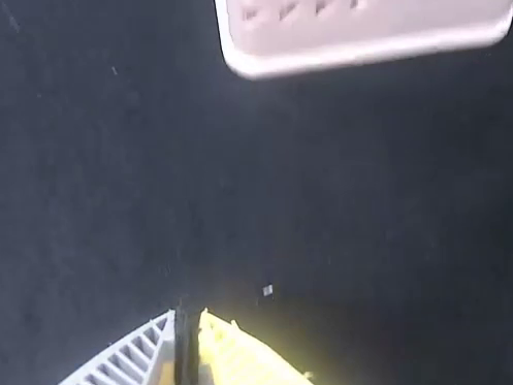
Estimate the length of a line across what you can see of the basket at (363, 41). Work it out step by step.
True span ≈ 13.7 cm
Edges: (220, 39), (501, 39)
Apparent span = 501 - 220 = 281 px
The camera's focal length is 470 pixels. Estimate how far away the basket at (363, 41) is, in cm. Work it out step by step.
Depth = focal length · true span / apparent span = 470 · 13.7 / 281 = 22.9 cm
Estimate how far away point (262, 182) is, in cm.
21.3
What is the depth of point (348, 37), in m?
0.230
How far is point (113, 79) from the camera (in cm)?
24.4
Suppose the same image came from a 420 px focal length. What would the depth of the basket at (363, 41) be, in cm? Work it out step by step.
Depth = focal length · true span / apparent span = 420 · 13.7 / 281 = 20.5 cm
